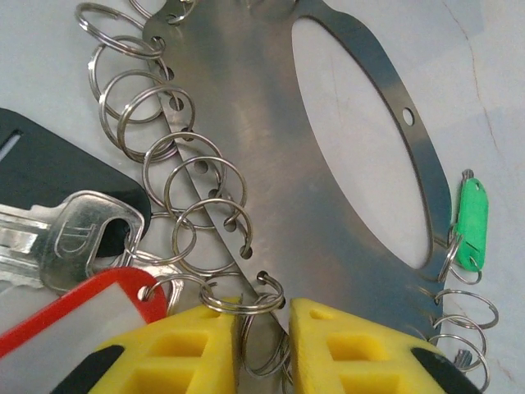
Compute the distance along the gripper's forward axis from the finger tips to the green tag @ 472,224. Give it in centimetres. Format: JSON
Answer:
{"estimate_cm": 6.8}
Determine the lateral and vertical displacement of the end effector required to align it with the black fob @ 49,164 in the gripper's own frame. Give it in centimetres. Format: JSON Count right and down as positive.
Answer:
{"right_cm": -5.2, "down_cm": -4.5}
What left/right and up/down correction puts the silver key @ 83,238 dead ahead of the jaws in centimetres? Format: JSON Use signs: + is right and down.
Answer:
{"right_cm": -4.5, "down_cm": -2.8}
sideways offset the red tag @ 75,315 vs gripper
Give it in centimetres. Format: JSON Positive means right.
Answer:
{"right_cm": -4.1}
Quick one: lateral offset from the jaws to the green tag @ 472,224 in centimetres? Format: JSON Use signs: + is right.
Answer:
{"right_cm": 10.3}
